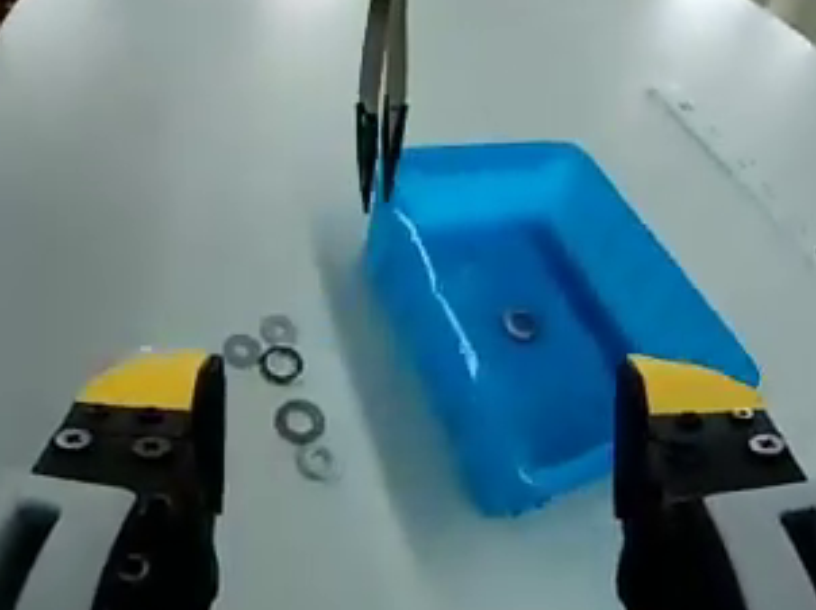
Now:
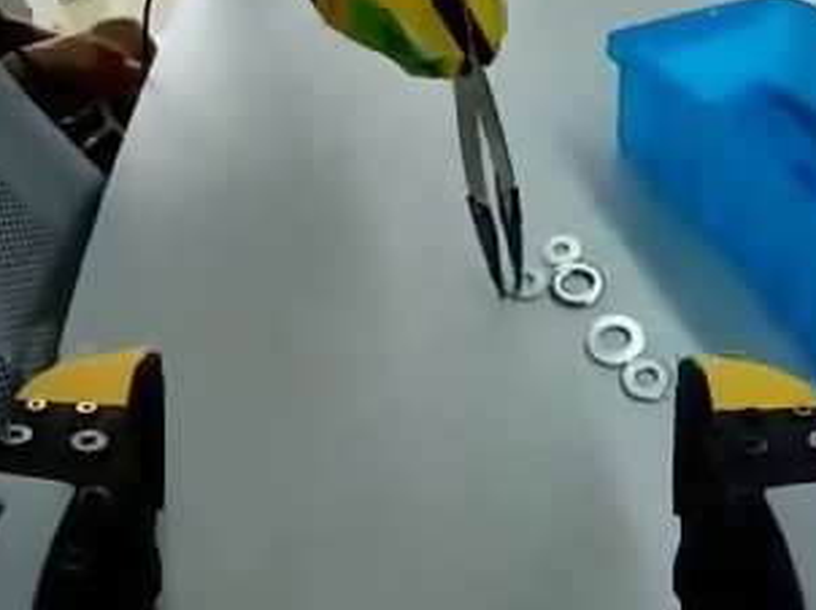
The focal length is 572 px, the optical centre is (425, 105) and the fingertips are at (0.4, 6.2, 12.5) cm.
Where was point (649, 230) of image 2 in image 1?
[362, 334]
